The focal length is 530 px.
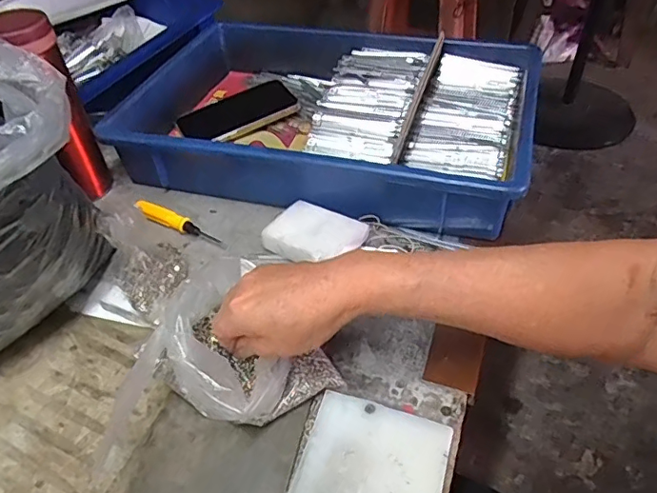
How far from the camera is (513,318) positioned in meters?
0.32

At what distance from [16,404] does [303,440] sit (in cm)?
21.9

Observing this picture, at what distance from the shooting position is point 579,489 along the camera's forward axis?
3.080ft

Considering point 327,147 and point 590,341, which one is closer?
point 590,341

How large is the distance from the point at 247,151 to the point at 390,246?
16.1 centimetres

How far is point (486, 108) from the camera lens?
0.57 metres

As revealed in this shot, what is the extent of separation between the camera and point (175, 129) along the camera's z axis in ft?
2.09

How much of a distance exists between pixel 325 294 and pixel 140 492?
0.586 ft

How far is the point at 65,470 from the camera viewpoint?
0.36 m

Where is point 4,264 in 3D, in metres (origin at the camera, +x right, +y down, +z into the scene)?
(-0.214, 0.012, 0.350)

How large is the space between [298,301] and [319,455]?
0.10 metres

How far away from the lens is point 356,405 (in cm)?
37.9

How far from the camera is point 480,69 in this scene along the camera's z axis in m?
0.62

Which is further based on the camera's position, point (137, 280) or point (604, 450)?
point (604, 450)

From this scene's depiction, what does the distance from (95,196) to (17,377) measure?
8.96 inches

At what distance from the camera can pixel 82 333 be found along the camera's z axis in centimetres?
44.3

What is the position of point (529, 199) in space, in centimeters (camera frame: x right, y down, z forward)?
(55.3, -12.9, 145.8)

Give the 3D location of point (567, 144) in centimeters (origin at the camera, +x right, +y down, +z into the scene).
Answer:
(73.0, -31.2, 161.8)

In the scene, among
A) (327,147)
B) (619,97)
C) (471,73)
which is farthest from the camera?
(619,97)

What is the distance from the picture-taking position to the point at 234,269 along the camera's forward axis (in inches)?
17.56

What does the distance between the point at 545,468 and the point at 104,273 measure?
33.65 inches

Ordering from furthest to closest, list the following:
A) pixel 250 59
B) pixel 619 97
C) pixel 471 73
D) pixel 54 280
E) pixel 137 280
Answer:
pixel 619 97 > pixel 250 59 > pixel 471 73 > pixel 137 280 > pixel 54 280

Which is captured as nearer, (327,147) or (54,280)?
(54,280)
